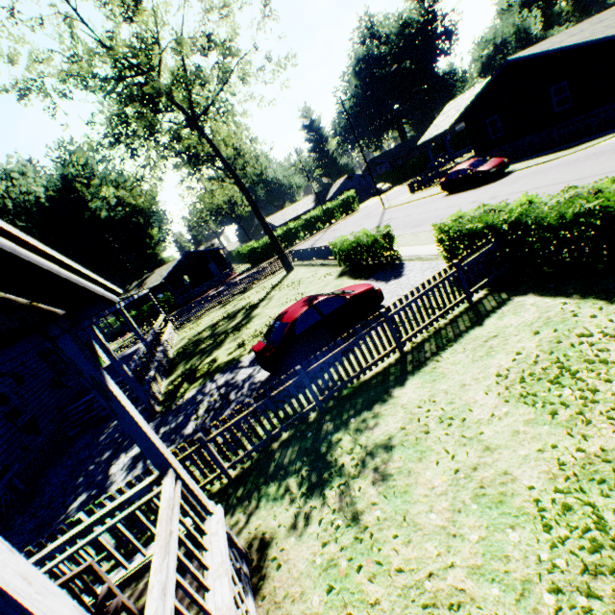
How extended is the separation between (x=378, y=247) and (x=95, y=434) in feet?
49.5

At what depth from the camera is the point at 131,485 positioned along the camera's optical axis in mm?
6113

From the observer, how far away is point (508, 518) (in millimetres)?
3734

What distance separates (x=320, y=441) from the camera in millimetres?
6453

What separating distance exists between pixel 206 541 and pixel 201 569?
0.93ft

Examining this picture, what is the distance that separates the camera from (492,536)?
3.65m

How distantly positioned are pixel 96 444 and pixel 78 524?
25.8 feet

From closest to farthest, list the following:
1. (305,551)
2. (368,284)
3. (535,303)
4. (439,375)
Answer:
1. (305,551)
2. (439,375)
3. (535,303)
4. (368,284)

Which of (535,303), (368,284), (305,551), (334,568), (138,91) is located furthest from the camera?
(138,91)

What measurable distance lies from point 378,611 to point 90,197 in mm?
67183

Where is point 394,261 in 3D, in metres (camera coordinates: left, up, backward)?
(-4.16, 2.18, -14.71)

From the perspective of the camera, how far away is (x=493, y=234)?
8.53 meters

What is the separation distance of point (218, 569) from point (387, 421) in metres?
3.66

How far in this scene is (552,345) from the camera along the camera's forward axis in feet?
19.0

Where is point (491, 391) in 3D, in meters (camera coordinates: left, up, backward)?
(-3.30, -1.51, -5.52)

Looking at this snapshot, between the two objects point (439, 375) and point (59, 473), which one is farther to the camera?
point (59, 473)

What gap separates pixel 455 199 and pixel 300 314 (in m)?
17.8

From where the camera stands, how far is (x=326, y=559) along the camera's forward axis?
4305 millimetres

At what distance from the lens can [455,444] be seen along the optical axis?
4.91 meters

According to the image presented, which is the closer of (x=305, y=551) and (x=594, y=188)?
(x=305, y=551)

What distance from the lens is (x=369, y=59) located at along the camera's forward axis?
68438mm

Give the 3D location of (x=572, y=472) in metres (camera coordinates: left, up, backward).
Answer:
(-3.30, -2.05, -3.83)

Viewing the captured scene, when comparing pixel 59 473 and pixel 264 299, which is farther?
pixel 264 299
